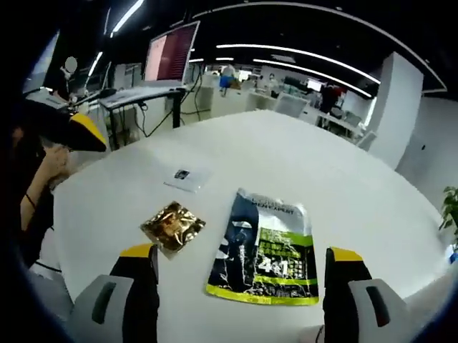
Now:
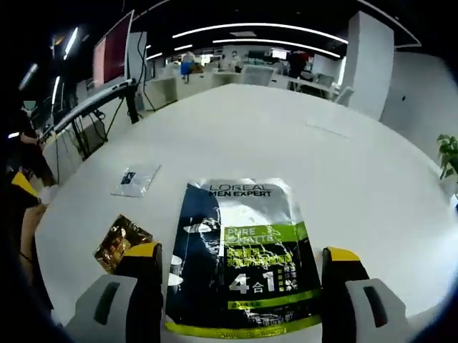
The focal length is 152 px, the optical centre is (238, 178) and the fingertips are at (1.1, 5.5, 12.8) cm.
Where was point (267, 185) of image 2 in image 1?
[291, 206]
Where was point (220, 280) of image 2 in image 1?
[253, 260]
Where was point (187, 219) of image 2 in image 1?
[235, 216]
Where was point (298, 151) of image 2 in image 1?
[317, 186]
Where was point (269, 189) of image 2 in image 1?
[292, 209]
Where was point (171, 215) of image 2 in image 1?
[221, 211]
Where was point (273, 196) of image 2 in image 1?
[294, 215]
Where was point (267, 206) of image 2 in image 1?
[289, 220]
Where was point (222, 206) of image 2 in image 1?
[260, 214]
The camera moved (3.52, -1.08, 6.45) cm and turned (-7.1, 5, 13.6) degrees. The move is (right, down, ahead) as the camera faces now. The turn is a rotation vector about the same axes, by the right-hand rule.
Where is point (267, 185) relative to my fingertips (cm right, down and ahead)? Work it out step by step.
In image 1: (291, 206)
Lens distortion: too large to triangulate
Depth ≈ 17.2 cm
Right of the camera = (x - centre x) · depth / focal length = (267 - 238) · 17.2 / 152 = 3.3 cm
Down from the camera = (y - centre y) · depth / focal length = (185 - 178) · 17.2 / 152 = 0.8 cm
Offset = (right, down, depth) - fingertips = (3.3, 0.8, 17.2) - (1.1, 5.5, 12.8) = (2.2, -4.7, 4.4) cm
Between the fingers? no
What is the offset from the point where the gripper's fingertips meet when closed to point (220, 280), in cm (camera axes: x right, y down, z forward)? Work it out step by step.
In image 1: (253, 260)
Lens distortion: too large to triangulate
Depth ≈ 9.4 cm
Right of the camera ≈ -1.3 cm
Down from the camera ≈ 7.6 cm
Offset = (right, down, depth) - fingertips = (-1.3, 7.6, 9.4) - (1.1, 5.5, 12.8) = (-2.4, 2.1, -3.4) cm
Between the fingers? no
